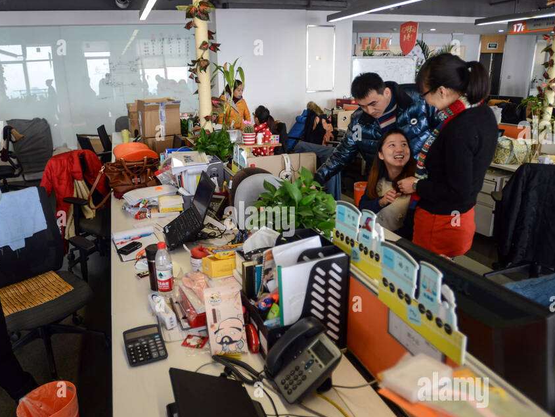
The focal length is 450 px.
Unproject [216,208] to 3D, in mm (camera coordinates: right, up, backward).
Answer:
(-417, -3, -3026)

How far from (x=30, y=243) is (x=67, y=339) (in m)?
0.93

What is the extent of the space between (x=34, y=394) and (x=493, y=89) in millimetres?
16722

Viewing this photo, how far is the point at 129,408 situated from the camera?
1327 mm

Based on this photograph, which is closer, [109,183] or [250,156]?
[250,156]

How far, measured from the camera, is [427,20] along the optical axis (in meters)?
11.3

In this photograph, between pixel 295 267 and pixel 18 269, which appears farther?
pixel 18 269

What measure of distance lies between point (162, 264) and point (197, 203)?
2.29ft

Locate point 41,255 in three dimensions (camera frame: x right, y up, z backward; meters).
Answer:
(-1.42, -0.28, -2.62)

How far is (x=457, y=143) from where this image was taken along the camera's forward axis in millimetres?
2130

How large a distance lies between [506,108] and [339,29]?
3953 mm

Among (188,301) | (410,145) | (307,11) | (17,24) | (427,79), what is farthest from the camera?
(307,11)

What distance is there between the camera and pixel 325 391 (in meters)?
1.40

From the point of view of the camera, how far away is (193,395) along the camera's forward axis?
119 cm

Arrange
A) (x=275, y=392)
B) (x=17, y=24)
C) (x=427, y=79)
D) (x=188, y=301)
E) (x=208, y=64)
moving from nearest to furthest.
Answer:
1. (x=275, y=392)
2. (x=188, y=301)
3. (x=427, y=79)
4. (x=208, y=64)
5. (x=17, y=24)

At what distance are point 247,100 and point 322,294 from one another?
335 inches

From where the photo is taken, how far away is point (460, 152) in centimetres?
213

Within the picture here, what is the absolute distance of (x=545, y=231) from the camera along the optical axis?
330cm

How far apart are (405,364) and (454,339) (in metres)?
0.19

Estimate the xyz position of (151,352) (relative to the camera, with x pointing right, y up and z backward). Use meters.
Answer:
(-0.46, -0.53, -1.58)

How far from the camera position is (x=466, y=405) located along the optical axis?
2.65 ft

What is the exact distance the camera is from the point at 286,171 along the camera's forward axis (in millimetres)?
3104

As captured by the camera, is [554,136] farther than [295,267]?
Yes
